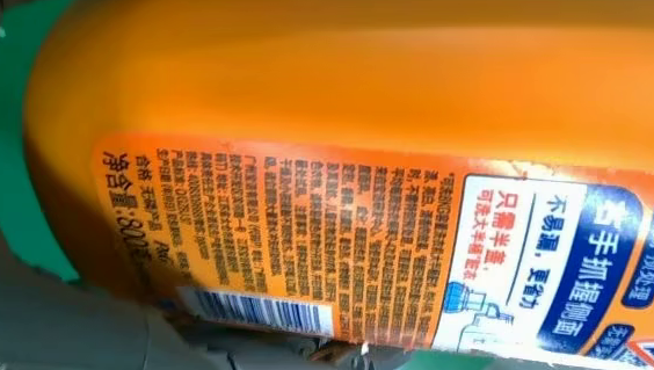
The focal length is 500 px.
Report the depth value at the point at 586,143. Answer: 7.7 cm.
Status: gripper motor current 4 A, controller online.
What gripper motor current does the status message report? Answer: 4 A.
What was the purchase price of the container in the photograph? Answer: The photograph cannot show that.
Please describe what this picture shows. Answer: The picture shows a close view of a large orange bottle lying on its side, with a label bearing Chinese text and a barcode, above a green surface with dark gripper parts at the lower edge.
distance from camera to the orange bottle near 422,147? Answer: 7.9 cm.
Guess how far the point at 227,89 is from the lens. Answer: 8.2 cm.
